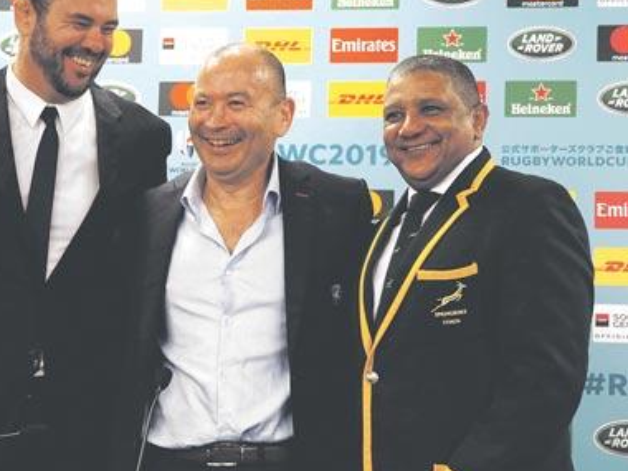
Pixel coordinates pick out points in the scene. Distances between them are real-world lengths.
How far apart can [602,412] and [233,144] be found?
2.50 m

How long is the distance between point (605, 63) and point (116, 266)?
265 centimetres

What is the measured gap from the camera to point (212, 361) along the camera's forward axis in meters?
3.02

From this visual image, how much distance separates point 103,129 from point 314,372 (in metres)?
0.91

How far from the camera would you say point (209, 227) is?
3.18 metres

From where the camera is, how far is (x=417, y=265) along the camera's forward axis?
9.59 ft

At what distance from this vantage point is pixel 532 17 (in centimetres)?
519

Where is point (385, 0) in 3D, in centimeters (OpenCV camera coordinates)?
(30, -99, 530)

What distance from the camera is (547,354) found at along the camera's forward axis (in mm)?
2740

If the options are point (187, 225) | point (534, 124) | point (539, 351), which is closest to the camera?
point (539, 351)

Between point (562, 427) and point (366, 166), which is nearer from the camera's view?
point (562, 427)

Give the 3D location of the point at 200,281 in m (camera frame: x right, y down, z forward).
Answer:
(-0.28, 0.11, 3.09)

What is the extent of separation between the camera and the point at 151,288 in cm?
310

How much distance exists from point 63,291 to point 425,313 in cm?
94

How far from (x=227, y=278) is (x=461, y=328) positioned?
0.60m

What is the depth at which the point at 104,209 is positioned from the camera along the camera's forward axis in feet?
10.7

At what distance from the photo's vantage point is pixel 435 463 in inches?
111

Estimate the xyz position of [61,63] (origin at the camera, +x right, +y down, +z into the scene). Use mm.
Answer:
(-670, -457, 3308)

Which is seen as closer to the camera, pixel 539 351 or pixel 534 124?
pixel 539 351

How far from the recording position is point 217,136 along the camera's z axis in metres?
3.17

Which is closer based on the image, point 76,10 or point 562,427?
point 562,427

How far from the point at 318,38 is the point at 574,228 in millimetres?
2629

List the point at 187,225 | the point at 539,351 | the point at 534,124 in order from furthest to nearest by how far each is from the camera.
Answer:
1. the point at 534,124
2. the point at 187,225
3. the point at 539,351
